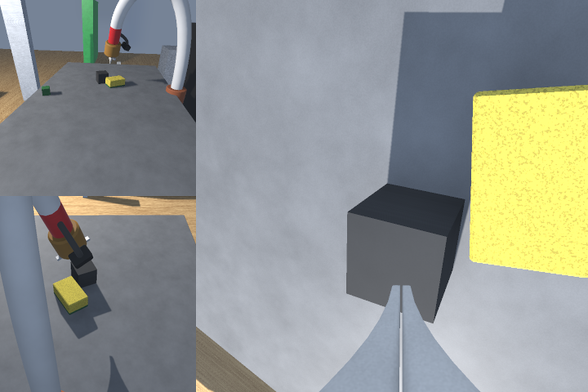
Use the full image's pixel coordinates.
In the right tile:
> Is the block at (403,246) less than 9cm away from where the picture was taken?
no
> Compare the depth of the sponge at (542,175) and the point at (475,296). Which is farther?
The point at (475,296).
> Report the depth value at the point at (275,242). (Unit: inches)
Around 10.6in.
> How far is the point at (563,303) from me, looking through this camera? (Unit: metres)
0.185m or so.
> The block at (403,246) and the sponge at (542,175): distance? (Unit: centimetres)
About 7.4cm.
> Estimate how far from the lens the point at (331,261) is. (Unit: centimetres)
Around 25.1cm.
